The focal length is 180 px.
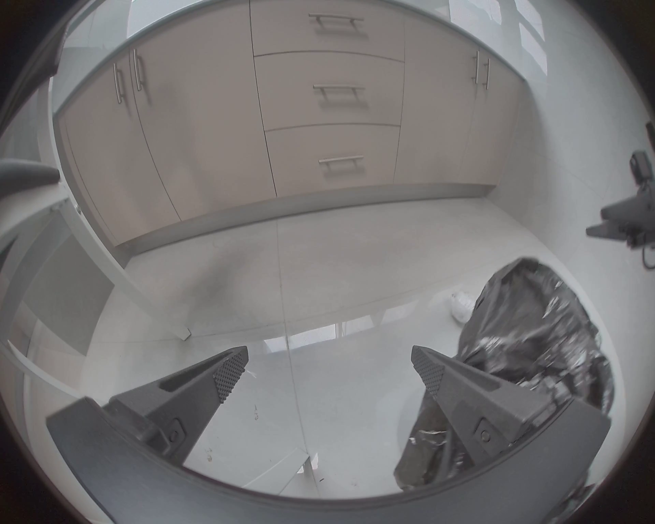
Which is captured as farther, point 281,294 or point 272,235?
point 272,235

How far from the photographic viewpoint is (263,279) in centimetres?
48.0

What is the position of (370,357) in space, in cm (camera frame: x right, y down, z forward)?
(8.8, 18.9, 32.3)

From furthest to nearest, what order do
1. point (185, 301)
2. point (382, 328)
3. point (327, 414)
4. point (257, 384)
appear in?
point (185, 301), point (382, 328), point (257, 384), point (327, 414)

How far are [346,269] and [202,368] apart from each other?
447 mm

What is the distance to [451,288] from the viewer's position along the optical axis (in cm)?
42.5

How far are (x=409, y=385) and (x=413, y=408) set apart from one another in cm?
4.5

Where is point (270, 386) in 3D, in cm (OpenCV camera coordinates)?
(-10.8, 23.6, 28.7)

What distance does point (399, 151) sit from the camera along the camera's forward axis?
55.9 cm

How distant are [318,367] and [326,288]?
195mm

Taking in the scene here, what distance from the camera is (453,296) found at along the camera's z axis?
34.9 centimetres

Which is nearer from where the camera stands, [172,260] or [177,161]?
[177,161]

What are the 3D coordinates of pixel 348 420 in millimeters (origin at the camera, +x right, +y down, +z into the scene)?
(37, 273, 241)

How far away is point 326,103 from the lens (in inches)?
16.20

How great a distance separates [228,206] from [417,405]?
76.1 cm

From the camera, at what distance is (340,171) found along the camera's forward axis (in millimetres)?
577

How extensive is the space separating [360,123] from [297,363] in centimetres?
68.4

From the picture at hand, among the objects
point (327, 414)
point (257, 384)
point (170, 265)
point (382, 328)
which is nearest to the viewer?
point (327, 414)

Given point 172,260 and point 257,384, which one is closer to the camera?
point 257,384

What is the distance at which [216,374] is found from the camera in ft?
0.204

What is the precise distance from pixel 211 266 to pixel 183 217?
9.20 inches

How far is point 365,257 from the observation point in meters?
0.526

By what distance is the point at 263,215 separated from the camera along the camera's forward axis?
0.685 m
